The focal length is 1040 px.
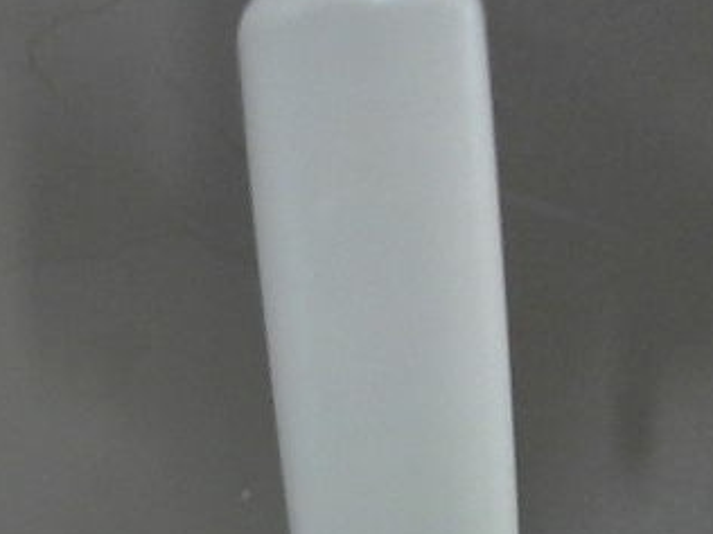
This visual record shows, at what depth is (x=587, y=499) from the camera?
225mm

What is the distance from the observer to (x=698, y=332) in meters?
0.22

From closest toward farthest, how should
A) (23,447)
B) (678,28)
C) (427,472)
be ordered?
1. (427,472)
2. (678,28)
3. (23,447)

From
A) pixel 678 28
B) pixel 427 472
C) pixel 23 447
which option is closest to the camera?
pixel 427 472

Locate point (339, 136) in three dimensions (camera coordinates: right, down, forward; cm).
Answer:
(-0.3, -2.0, 15.8)

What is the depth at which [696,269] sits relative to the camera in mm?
216

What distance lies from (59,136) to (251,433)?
76 millimetres

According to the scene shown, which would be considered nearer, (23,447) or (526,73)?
(526,73)

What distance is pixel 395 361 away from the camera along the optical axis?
163 millimetres

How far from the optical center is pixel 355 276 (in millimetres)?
161

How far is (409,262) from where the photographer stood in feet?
0.53

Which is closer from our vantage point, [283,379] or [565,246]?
[283,379]

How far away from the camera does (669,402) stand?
22.0cm

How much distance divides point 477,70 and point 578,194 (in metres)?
0.06

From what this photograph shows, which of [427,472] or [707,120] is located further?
[707,120]

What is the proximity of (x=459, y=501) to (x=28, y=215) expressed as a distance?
4.54 inches

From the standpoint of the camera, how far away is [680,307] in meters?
0.22

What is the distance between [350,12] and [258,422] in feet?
0.34

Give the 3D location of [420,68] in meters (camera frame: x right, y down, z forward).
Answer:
(0.010, -0.029, 0.157)

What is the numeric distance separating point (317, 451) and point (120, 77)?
0.10 m

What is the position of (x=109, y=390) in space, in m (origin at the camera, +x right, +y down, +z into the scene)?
(-0.055, 0.028, 0.230)

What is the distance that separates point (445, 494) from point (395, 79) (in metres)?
0.07

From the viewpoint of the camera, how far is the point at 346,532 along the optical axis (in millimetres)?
170
